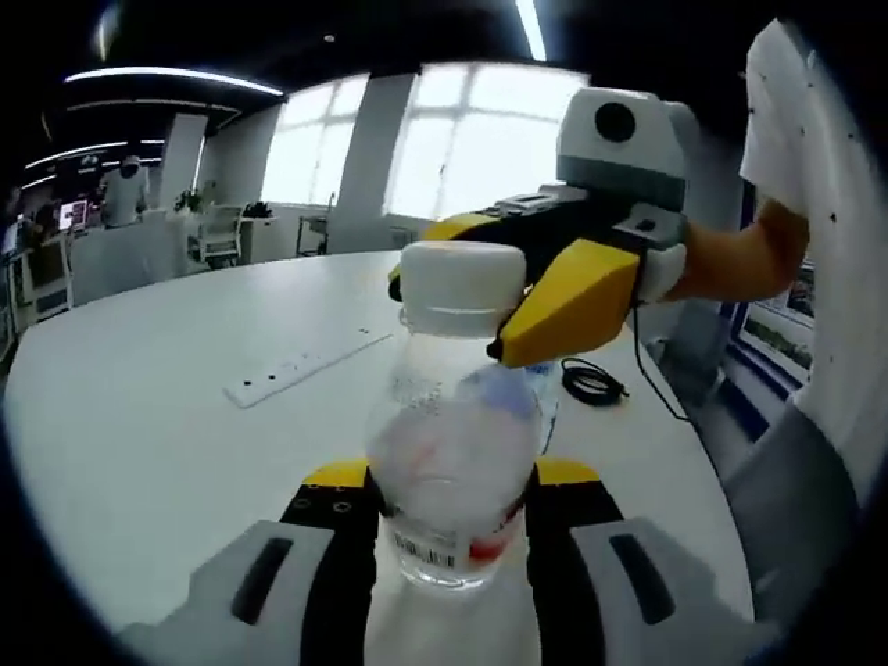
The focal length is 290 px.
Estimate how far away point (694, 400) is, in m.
1.524
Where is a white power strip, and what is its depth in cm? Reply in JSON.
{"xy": [247, 391], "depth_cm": 25.9}
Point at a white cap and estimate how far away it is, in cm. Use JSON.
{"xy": [461, 285], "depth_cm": 7.0}
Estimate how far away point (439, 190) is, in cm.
250.3
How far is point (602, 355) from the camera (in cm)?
60.3
